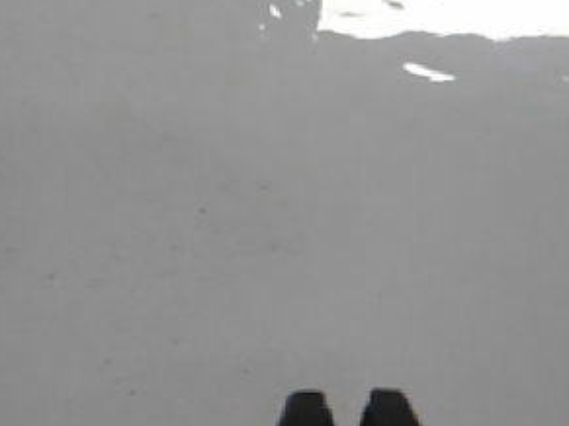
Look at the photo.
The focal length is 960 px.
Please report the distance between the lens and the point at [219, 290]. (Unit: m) Looks like 0.161 meters.
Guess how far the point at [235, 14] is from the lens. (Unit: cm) Maybe 17.1 centimeters.
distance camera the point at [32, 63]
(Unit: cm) Maybe 16.6 centimeters.
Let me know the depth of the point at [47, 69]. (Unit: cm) I'd estimate 16.6 centimeters.
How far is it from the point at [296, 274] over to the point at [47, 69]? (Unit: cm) Looks like 5.5 centimeters.
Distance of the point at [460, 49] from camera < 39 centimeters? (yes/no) Yes.
